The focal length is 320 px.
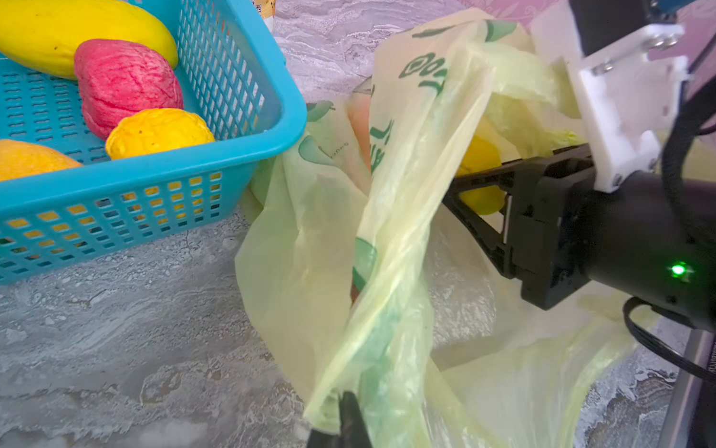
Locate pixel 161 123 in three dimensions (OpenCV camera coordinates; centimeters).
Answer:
(-12.9, -6.2, 20.4)

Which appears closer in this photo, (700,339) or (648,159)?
(648,159)

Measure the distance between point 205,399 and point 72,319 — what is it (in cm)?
9.1

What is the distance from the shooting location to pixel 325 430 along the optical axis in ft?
0.252

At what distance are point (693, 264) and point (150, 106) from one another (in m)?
0.313

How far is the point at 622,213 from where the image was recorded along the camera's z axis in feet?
0.505

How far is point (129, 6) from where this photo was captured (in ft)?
0.862

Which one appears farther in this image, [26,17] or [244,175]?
[26,17]

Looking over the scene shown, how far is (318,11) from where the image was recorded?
17.30 inches

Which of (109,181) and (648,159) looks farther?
(648,159)

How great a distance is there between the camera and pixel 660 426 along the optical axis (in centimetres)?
27.0

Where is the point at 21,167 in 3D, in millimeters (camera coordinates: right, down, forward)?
(-191, -30, 172)

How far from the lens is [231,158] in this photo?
0.165m

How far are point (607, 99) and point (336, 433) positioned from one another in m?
0.175

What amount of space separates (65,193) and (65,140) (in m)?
0.150

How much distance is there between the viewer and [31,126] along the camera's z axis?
230 mm

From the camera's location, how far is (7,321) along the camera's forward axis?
0.171 m

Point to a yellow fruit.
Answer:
[482, 197]
